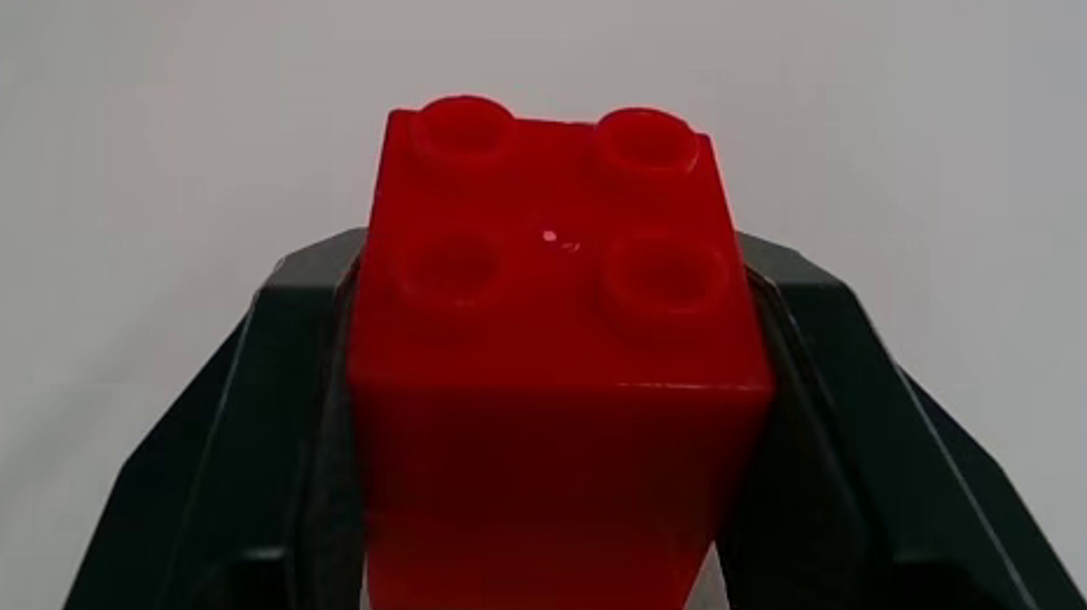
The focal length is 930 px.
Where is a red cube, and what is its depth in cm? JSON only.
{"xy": [562, 382], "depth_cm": 6.5}
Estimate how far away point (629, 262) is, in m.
0.071
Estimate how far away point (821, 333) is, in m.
0.068
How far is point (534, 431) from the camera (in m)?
0.068
